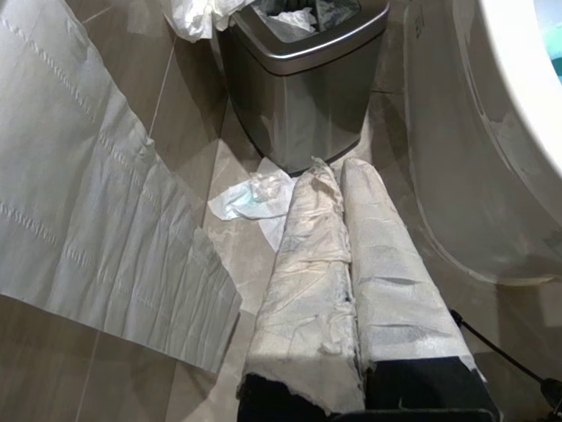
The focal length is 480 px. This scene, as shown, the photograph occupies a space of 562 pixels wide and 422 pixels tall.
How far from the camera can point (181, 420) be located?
689 mm

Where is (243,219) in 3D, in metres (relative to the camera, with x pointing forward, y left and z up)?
(0.807, 0.061, -0.013)

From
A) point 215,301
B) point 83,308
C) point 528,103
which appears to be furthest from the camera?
point 215,301

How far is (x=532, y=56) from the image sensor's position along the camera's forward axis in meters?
0.38

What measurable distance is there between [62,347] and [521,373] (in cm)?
64.9

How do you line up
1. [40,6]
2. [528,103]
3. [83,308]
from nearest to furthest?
1. [40,6]
2. [83,308]
3. [528,103]

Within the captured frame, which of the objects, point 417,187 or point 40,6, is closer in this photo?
point 40,6

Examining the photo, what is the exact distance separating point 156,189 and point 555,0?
0.51m

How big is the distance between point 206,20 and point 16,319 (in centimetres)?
39.1

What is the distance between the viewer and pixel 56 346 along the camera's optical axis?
38.1cm

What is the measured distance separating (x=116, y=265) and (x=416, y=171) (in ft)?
2.13

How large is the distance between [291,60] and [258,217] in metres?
0.32

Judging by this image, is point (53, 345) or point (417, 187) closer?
point (53, 345)

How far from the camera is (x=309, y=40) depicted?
552 mm

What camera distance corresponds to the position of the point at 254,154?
33.70 inches

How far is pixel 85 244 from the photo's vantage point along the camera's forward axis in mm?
223

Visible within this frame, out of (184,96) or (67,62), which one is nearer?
(67,62)

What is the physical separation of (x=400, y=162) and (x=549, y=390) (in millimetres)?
428

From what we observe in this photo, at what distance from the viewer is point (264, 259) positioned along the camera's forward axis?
77.6cm

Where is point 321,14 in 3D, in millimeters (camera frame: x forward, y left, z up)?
(690, -60, 287)

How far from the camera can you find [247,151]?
2.814 feet

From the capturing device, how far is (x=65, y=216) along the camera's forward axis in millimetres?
203

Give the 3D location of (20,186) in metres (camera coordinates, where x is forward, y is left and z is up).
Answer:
(0.173, 0.093, 0.009)
